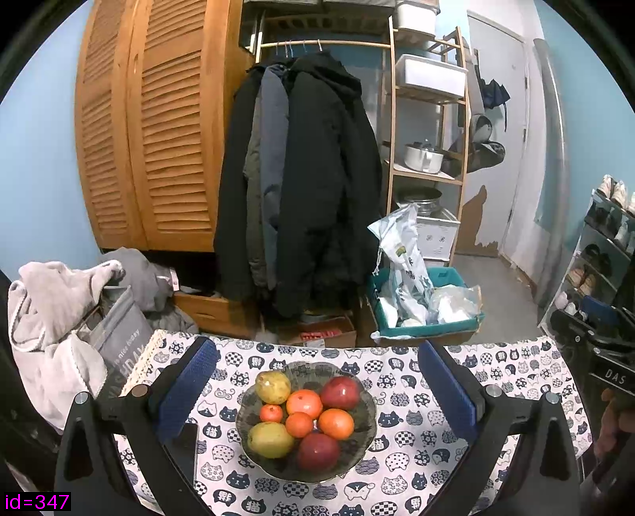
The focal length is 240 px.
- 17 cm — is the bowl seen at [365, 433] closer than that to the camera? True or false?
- False
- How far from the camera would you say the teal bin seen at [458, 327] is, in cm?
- Relative to the camera, the teal bin seen at [458, 327] sits at a depth of 62.9 cm.
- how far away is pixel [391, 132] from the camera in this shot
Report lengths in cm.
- Along the camera's viewing axis, pixel [391, 132] is 70.5 cm out.
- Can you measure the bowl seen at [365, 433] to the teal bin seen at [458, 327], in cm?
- Taking depth into account, the bowl seen at [365, 433] and the teal bin seen at [458, 327] are 44.6 cm apart.
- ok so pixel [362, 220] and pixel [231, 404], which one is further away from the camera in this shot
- As for pixel [362, 220] and pixel [231, 404], the farther away is pixel [362, 220].
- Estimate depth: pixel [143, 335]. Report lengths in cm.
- The distance from the camera to pixel [143, 335] is 52.3 cm.
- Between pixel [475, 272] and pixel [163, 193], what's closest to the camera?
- Of the two, pixel [475, 272] and pixel [163, 193], the one nearest the camera is pixel [163, 193].
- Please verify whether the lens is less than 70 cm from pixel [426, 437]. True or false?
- True
